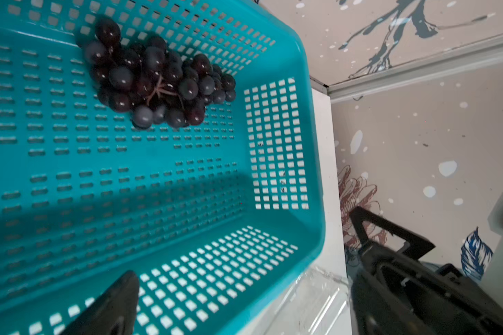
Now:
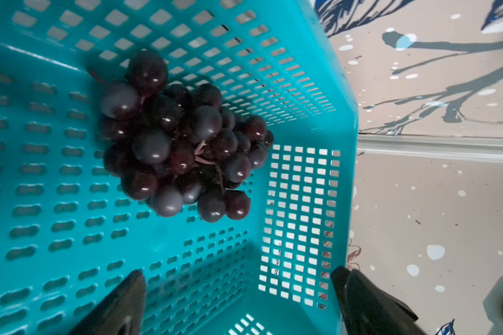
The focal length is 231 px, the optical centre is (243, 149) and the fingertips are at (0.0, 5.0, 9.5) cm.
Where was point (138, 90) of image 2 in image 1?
[104, 44]
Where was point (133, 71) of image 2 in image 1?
[97, 31]
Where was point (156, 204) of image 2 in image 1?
[134, 116]
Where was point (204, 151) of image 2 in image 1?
[165, 84]
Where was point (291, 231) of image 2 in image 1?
[271, 155]
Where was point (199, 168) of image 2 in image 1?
[166, 98]
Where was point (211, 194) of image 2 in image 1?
[173, 109]
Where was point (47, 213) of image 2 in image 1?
[72, 130]
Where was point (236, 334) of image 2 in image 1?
[236, 235]
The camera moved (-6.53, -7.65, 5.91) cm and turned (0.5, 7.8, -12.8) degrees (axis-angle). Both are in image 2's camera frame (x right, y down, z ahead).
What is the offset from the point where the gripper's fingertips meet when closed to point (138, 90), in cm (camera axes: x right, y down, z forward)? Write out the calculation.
In image 1: (104, 44)
Lens distortion: small, but non-square pixels can throw off triangulation
Depth ≈ 11.1 cm
Right of the camera ≈ -5.1 cm
Down from the camera ≈ -2.6 cm
From the fingertips = (right, down, depth) - fingertips = (-5.1, -2.6, 11.1) - (0.0, 5.0, 9.5) = (-5.1, -7.6, 1.6) cm
Between the fingers? no
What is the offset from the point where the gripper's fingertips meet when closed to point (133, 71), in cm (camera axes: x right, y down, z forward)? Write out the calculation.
In image 1: (97, 31)
Lens distortion: small, but non-square pixels can throw off triangulation
Depth ≈ 10.8 cm
Right of the camera ≈ -5.1 cm
Down from the camera ≈ -3.4 cm
From the fingertips = (right, down, depth) - fingertips = (-5.1, -3.4, 10.8) - (0.0, 5.0, 9.5) = (-5.1, -8.4, 1.3) cm
Between the fingers? no
